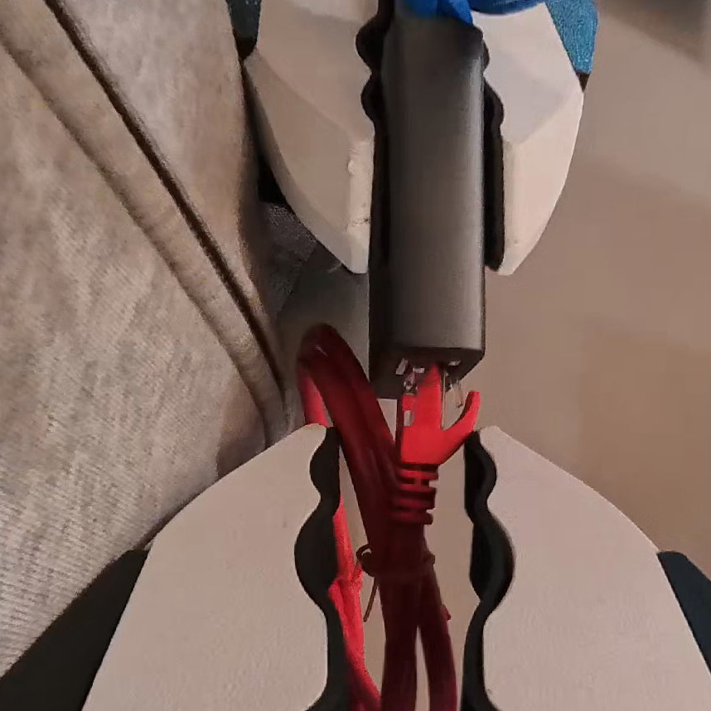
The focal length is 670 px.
<question>How much distance separates the camera from the spot at pixel (389, 223)? Tell me briefly.</question>
<answer>The spot at pixel (389, 223) sits about 123 millimetres away.</answer>
<question>I'd like the distance from the camera to the dark grey switch at (430, 190). Tell me briefly.</question>
<answer>Its depth is about 123 millimetres.</answer>
<question>Which sits in front relative to the camera, the spot at pixel (577, 54) or the spot at pixel (349, 397)? Tell me briefly.</question>
<answer>That's the spot at pixel (349, 397).</answer>
<question>Measure how far the dark grey switch at (430, 190) and the spot at pixel (389, 223) are from each other. Tell me briefly.</question>
<answer>9 millimetres or so.</answer>
<question>Range to the spot at pixel (332, 360)? Tell me briefly.</question>
<answer>Maybe 143 millimetres.</answer>
